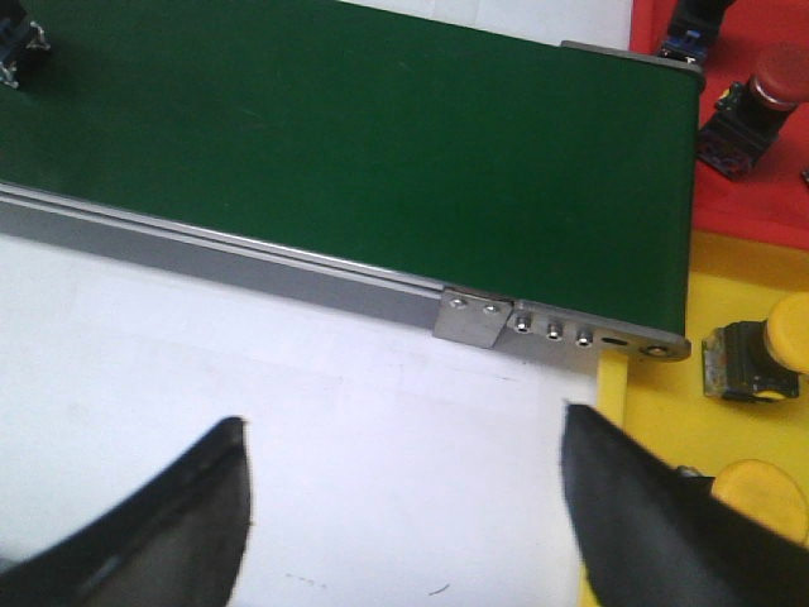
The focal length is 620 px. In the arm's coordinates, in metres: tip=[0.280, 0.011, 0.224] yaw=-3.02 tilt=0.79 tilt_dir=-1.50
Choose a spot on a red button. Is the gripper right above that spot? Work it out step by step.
Red button: pixel (759, 103)
Where the gripper would land: (397, 531)
Error right in the picture: about 0.197 m
Error up in the picture: about 0.208 m
Picture right, in the arm's axes = (cos(yaw), sin(yaw)) = (cos(-3.02), sin(-3.02)) = (-0.993, -0.121)
Picture up, in the arm's axes = (-sin(yaw), cos(yaw)) = (0.121, -0.993)
Move = error right * picture right + error up * picture up = 0.197 * (-0.993, -0.121) + 0.208 * (0.121, -0.993) = (-0.170, -0.230) m
Goal = tip + move = (0.280, 0.011) + (-0.170, -0.230) = (0.110, -0.219) m
Distance to move = sqrt((-0.170)^2 + (-0.230)^2) = 0.286 m
Lined up (within 0.02 m)? 0.286 >= 0.02, so no
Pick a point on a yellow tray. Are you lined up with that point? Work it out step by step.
Yellow tray: pixel (759, 285)
Where the gripper would land: (397, 531)
Error right in the picture: about 0.210 m
Error up in the picture: about 0.128 m
Picture right, in the arm's axes = (cos(yaw), sin(yaw)) = (cos(-3.02), sin(-3.02)) = (-0.993, -0.121)
Picture up, in the arm's axes = (-sin(yaw), cos(yaw)) = (0.121, -0.993)
Move = error right * picture right + error up * picture up = 0.210 * (-0.993, -0.121) + 0.128 * (0.121, -0.993) = (-0.193, -0.153) m
Goal = tip + move = (0.280, 0.011) + (-0.193, -0.153) = (0.087, -0.142) m
Distance to move = sqrt((-0.193)^2 + (-0.153)^2) = 0.246 m
Lined up (within 0.02 m)? 0.246 >= 0.02, so no
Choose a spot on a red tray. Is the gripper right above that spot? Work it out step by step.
Red tray: pixel (771, 209)
Where the gripper would land: (397, 531)
Error right in the picture: about 0.229 m
Error up in the picture: about 0.178 m
Picture right, in the arm's axes = (cos(yaw), sin(yaw)) = (cos(-3.02), sin(-3.02)) = (-0.993, -0.121)
Picture up, in the arm's axes = (-sin(yaw), cos(yaw)) = (0.121, -0.993)
Move = error right * picture right + error up * picture up = 0.229 * (-0.993, -0.121) + 0.178 * (0.121, -0.993) = (-0.206, -0.204) m
Goal = tip + move = (0.280, 0.011) + (-0.206, -0.204) = (0.074, -0.193) m
Distance to move = sqrt((-0.206)^2 + (-0.204)^2) = 0.290 m
Lined up (within 0.02 m)? 0.290 >= 0.02, so no
